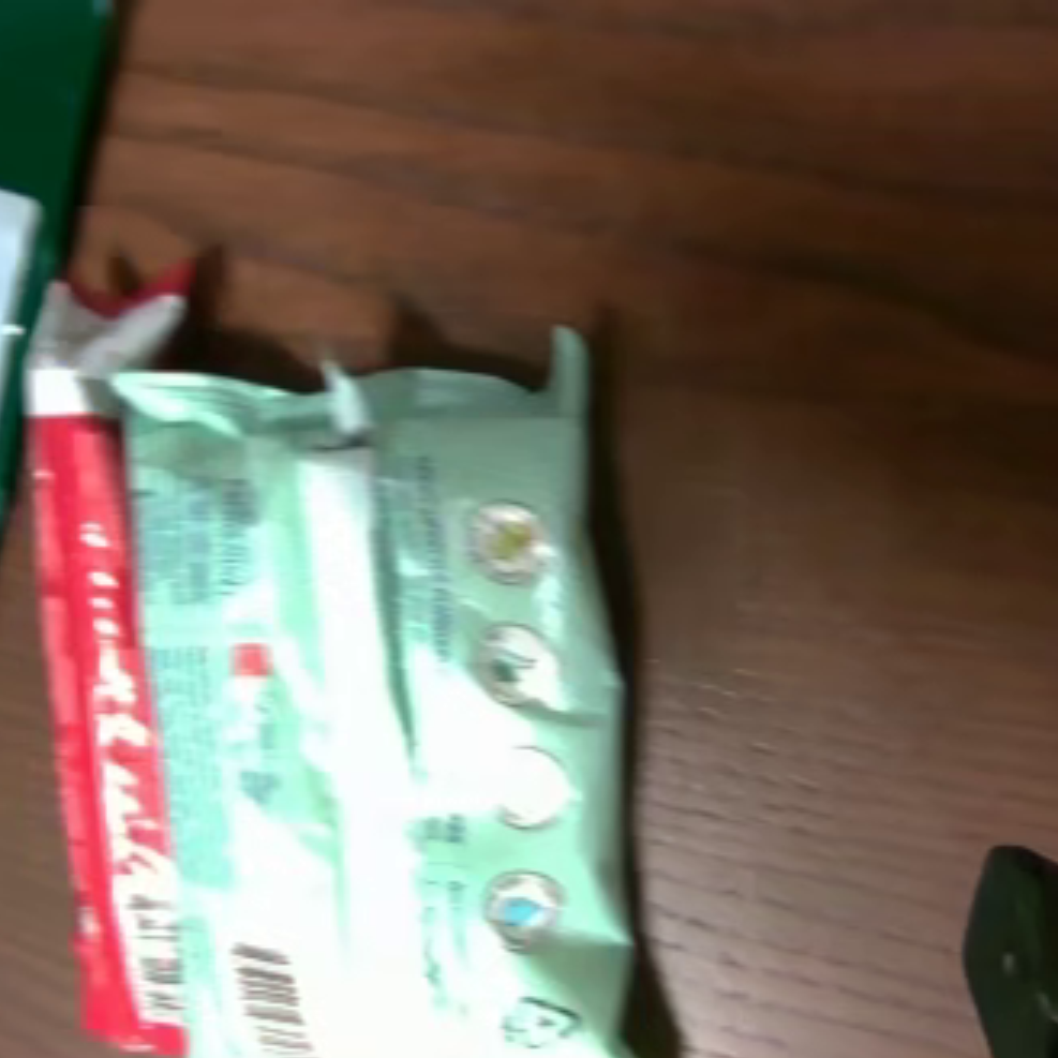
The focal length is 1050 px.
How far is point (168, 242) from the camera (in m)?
0.195
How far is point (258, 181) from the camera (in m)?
0.188
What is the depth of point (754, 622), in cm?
16.3
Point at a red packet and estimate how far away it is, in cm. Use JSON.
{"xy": [101, 336], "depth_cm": 17.7}
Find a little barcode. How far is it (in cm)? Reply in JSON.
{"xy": [268, 982], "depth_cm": 16.9}
